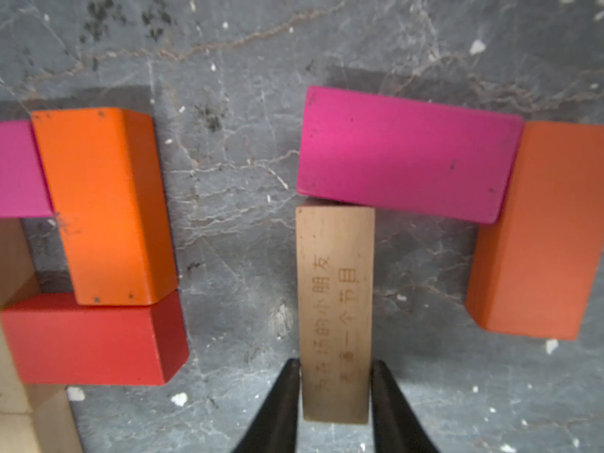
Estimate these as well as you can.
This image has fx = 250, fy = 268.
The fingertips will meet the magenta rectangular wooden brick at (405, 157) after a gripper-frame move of 2 cm right, 7 cm up and 1 cm forward.
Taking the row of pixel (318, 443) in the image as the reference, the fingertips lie above it.
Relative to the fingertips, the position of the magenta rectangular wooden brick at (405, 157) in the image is higher.
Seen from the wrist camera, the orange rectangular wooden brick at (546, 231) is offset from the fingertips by 6 cm right.
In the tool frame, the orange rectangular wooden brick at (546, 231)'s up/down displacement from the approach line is 5 cm up.
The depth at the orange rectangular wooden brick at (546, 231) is 8 cm.
